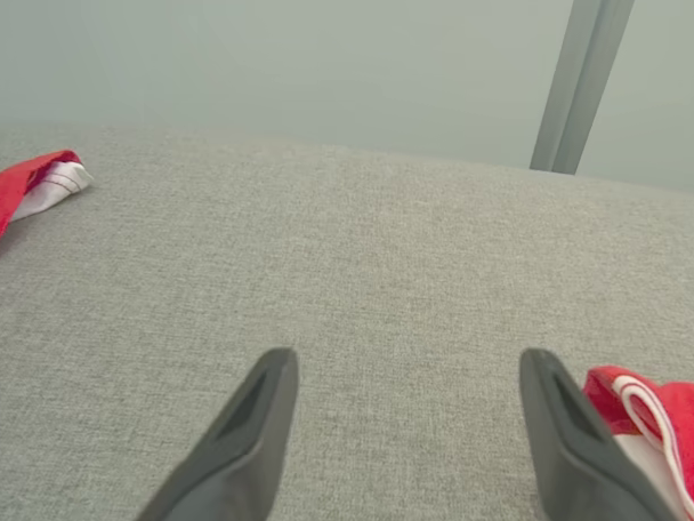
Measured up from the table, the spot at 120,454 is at 0.000 metres.
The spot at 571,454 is 0.103 metres above the table.
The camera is 0.168 metres above the table.
